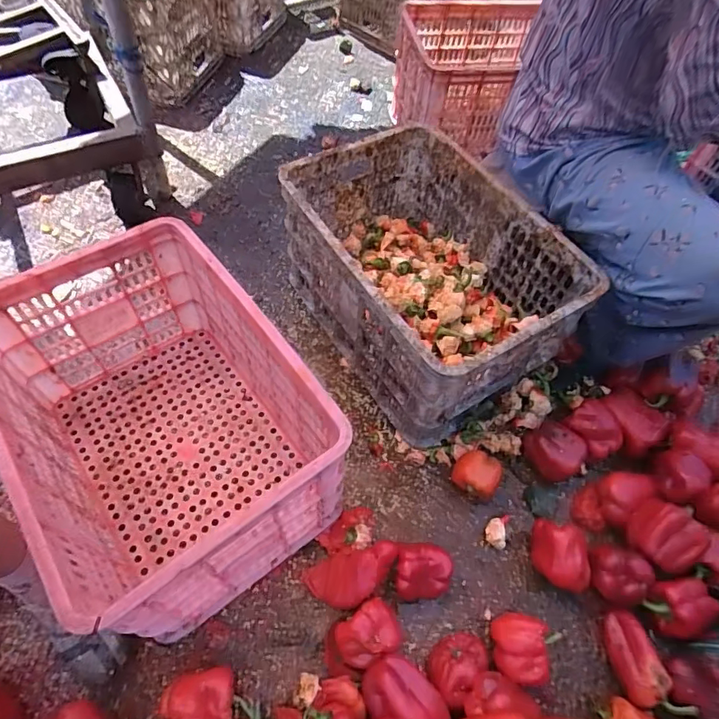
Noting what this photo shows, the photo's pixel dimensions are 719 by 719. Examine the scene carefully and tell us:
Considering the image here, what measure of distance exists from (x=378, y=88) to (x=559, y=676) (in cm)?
160.2

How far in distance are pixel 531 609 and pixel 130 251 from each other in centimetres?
86.4

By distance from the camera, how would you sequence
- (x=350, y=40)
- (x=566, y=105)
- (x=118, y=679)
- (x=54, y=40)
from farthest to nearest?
(x=350, y=40)
(x=54, y=40)
(x=566, y=105)
(x=118, y=679)

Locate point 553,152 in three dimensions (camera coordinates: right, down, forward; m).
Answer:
(0.327, -0.350, 0.808)

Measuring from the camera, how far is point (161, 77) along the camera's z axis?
1.36m

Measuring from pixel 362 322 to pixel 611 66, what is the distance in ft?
1.80

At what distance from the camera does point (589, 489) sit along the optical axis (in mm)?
854

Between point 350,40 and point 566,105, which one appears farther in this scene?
point 350,40

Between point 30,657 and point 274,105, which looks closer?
point 30,657

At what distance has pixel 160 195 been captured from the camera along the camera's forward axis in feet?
3.96

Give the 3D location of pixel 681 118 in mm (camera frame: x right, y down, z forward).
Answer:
(430, -321, 639)

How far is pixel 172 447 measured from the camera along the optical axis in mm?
851

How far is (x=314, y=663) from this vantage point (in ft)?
2.29

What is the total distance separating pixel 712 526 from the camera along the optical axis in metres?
0.78

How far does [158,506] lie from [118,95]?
98.6 cm

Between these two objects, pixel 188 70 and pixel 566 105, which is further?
pixel 188 70

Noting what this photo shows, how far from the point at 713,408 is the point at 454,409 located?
57.4 cm

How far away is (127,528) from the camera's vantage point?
0.77 metres

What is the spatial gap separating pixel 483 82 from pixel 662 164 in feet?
1.80

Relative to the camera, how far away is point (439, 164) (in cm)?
98.9

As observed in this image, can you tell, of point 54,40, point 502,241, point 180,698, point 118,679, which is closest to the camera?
point 180,698

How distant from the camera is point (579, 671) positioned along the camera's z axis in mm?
725

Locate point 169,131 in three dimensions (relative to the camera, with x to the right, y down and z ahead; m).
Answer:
(-0.534, -0.641, 1.346)
